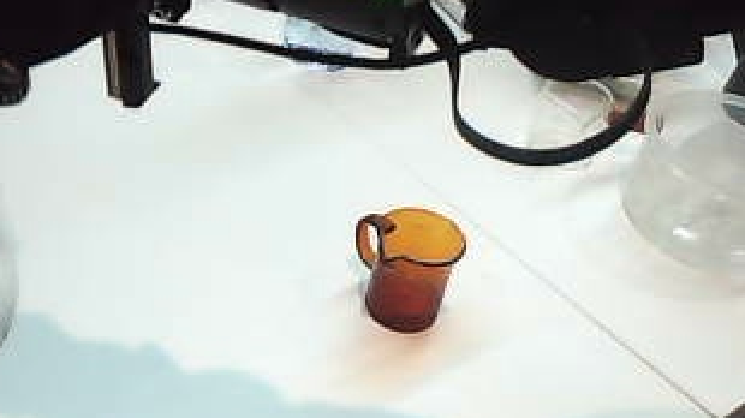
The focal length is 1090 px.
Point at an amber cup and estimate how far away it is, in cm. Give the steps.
Pixel: (414, 246)
Edges: (410, 207), (410, 330)
Size in pixels = 330 − 207 = 123 px
Actual size ≈ 8.0 cm
Depth = focal length × actual size ÷ size in pixels = 1090 × 8.0 ÷ 123 = 70.9 cm
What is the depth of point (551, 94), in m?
0.972
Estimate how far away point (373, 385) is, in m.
0.676
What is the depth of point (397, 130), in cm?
89.2
